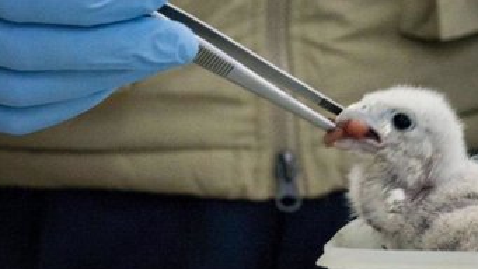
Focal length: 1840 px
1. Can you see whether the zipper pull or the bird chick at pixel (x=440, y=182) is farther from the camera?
Looks like the zipper pull.
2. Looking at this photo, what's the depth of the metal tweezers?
Somewhere near 78.3 centimeters.
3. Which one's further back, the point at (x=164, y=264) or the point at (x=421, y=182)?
The farther one is the point at (x=164, y=264).
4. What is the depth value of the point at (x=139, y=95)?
The camera is 92.4 centimeters from the point at (x=139, y=95).
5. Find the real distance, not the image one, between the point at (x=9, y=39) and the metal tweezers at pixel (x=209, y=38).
Estimated: 8.5 centimeters.
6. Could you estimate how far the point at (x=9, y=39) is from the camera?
Depth: 77.6 centimeters.
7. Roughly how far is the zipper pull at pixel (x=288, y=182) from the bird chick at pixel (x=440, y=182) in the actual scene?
Around 16.9 centimeters.
